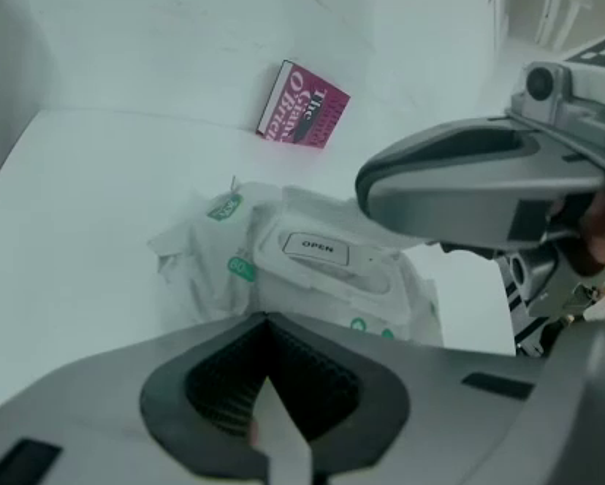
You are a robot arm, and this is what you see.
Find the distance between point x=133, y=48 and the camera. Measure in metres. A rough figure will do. 0.18 m.
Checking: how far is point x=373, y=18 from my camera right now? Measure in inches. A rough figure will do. 15 in.
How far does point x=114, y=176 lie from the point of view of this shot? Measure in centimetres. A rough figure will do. 16 cm.
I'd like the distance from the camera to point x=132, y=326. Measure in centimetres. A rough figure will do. 10 cm.
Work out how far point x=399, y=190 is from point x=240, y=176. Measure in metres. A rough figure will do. 0.24 m.
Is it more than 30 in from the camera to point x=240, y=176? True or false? False.
